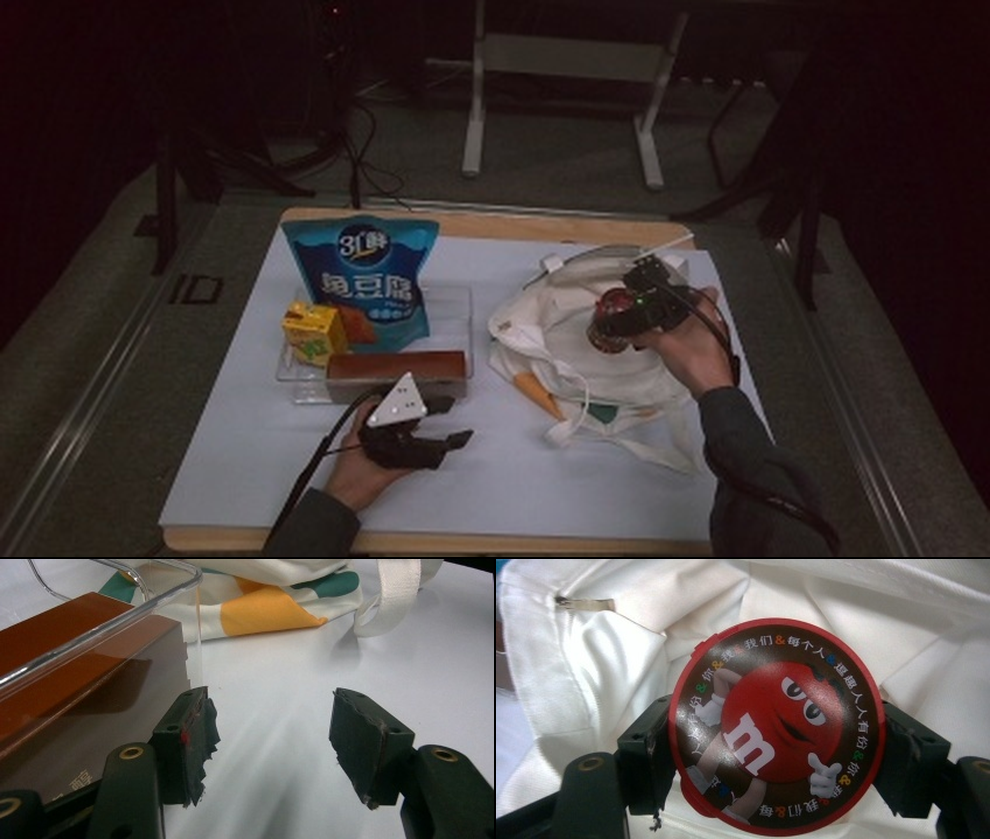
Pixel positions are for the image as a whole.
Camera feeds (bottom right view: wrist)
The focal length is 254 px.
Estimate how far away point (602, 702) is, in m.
0.154
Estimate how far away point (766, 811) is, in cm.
7.8
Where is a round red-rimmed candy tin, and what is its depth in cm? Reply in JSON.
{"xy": [777, 740], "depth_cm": 8.0}
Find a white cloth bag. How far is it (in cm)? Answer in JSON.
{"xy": [601, 658], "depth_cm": 16.3}
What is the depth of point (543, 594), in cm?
16.2
